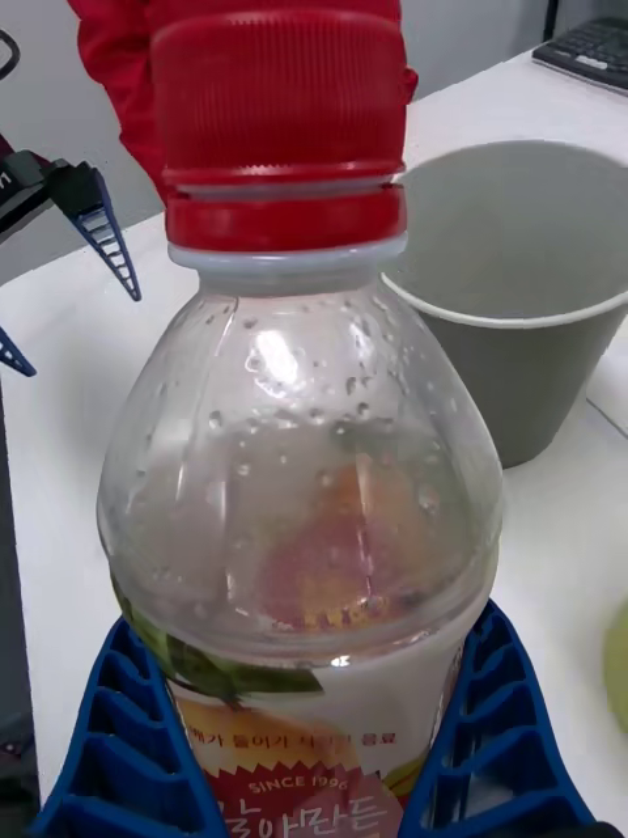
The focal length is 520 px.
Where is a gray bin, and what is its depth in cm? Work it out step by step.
Location: (525, 288)
Endpoints: (505, 142), (505, 468)
Size in pixels = 468 - 142 = 326 px
Actual size ≈ 28.2 cm
Distance = focal length · actual size / size in pixels = 520 · 28.2 / 326 = 45.0 cm
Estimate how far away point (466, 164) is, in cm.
42.2
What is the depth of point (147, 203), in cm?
103.1
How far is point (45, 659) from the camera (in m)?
0.460
